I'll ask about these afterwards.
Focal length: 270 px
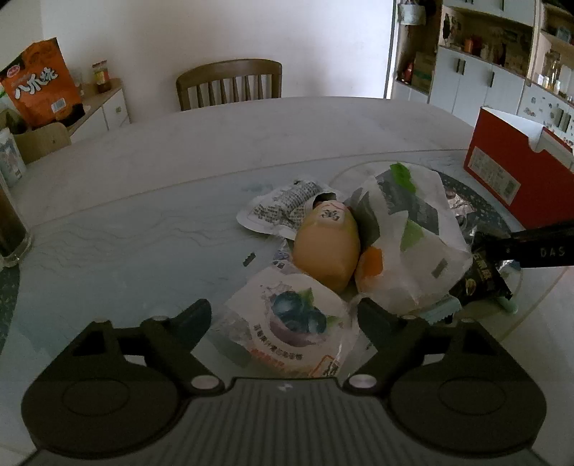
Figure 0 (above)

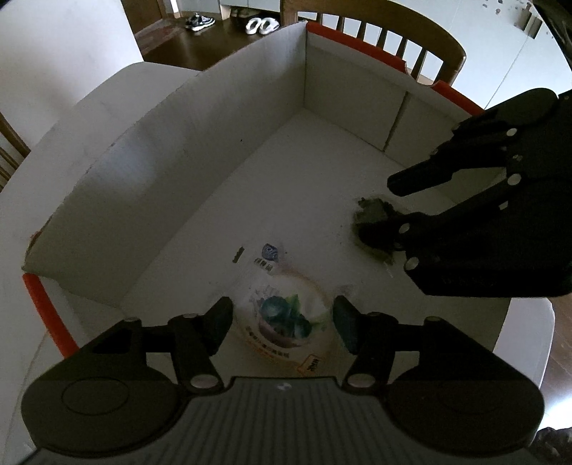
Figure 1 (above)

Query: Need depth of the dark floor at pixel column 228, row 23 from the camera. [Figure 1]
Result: ~1780 millimetres.
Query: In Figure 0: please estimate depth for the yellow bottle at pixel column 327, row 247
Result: ~177 millimetres.
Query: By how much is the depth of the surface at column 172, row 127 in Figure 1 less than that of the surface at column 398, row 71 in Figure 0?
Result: 2295 millimetres.
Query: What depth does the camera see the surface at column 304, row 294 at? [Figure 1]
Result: ~151 millimetres.
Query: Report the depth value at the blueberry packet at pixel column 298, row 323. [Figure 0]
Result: ~138 millimetres.
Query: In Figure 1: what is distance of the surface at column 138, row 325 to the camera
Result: ~86 millimetres.
